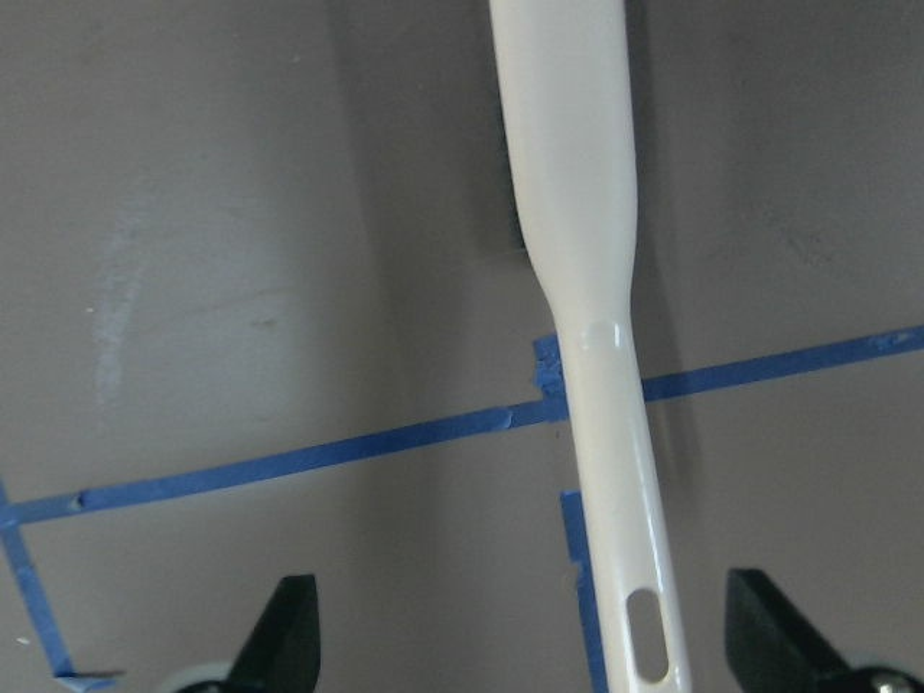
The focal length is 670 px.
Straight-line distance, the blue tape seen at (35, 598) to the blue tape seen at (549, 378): 9.7 inches.
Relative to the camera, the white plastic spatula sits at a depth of 7.6 inches.
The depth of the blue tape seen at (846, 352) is 10.6 inches.
